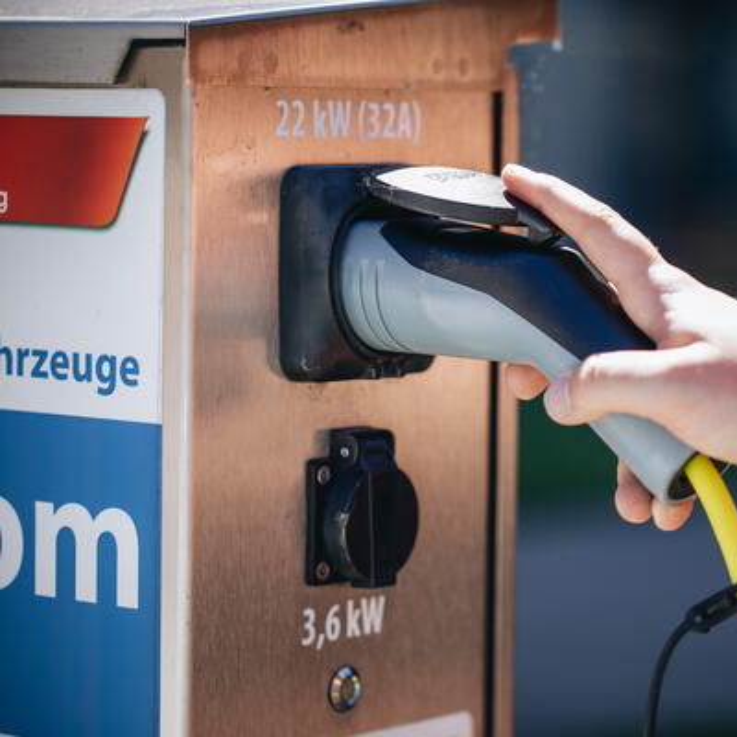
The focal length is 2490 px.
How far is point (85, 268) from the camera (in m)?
1.011
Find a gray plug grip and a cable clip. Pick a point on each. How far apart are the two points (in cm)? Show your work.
Gray plug grip: pixel (481, 336), depth ≈ 97.8 cm
Cable clip: pixel (723, 605), depth ≈ 91.7 cm
Offset across the image ≈ 13.5 cm
Depth offset = 97.8 - 91.7 = 6.1 cm
Distance = sqrt(offset across the image^2 + depth offset^2) = sqrt(13.5^2 + 6.1^2) = 14.8 cm
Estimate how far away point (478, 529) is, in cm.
113.9
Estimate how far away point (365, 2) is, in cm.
104.6
